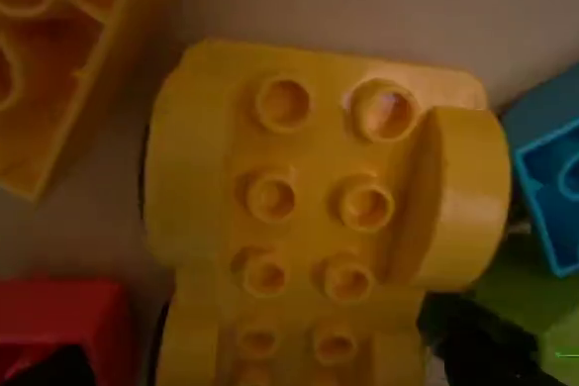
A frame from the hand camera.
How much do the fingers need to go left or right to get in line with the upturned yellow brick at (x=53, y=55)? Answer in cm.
3.6 cm left
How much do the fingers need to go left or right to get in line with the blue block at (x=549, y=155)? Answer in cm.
4.9 cm right
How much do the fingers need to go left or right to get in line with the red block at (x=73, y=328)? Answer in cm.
4.4 cm left
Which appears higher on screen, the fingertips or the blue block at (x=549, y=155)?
the blue block at (x=549, y=155)
